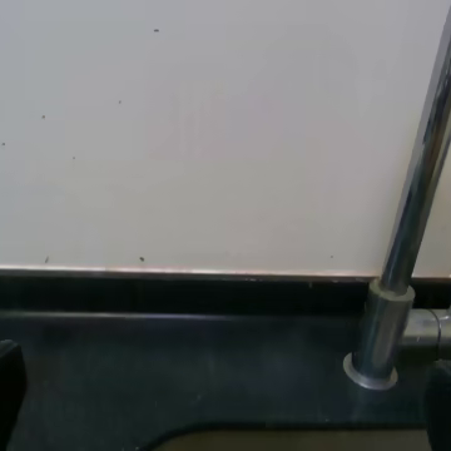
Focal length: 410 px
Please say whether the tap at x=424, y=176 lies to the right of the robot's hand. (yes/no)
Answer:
Yes.
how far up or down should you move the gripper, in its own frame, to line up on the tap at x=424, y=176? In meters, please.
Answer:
In the end effector's frame, the vertical correction needed to align with the tap at x=424, y=176 is 0.030 m down.
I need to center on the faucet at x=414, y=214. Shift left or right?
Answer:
Right, that's it.
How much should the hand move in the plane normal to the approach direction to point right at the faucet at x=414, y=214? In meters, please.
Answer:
The gripper should go 0.139 m right and 0.060 m down.
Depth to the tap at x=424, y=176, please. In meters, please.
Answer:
About 0.295 m from the camera.
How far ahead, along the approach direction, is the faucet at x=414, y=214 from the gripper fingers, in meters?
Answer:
0.210 m along the approach axis.
